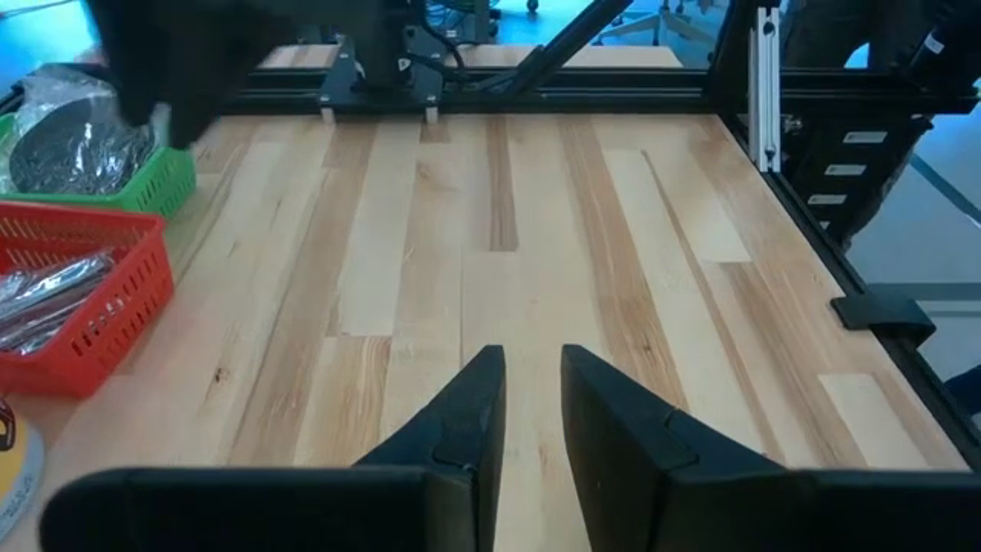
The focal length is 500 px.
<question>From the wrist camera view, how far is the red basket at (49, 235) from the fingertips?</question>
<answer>~38.2cm.</answer>
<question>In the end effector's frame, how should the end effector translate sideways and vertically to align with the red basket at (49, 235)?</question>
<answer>30.9cm left, 2.8cm down.</answer>
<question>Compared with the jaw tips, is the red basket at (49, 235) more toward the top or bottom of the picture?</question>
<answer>Top.</answer>
